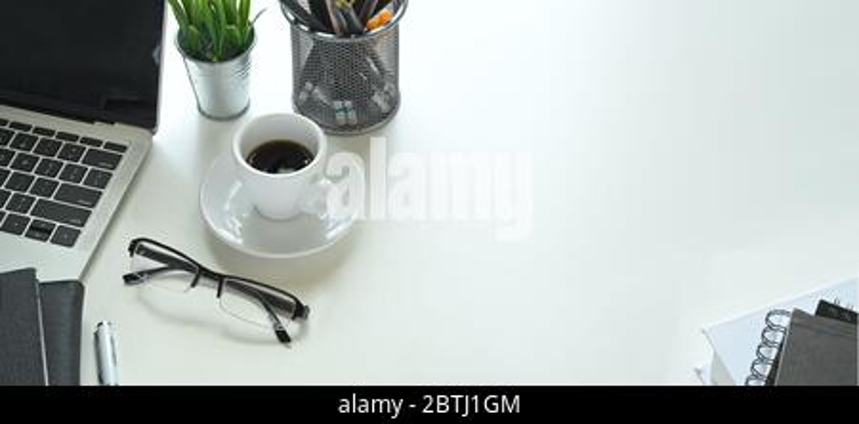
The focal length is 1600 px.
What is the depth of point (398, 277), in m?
1.23
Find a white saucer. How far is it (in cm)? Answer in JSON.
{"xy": [258, 228], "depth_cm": 124.8}
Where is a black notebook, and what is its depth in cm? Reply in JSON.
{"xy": [62, 331], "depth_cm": 115.4}
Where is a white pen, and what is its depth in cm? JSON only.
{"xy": [105, 354], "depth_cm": 116.8}
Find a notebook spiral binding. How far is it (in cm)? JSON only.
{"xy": [768, 346], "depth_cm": 117.7}
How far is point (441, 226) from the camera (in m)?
1.26
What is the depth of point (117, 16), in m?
1.25
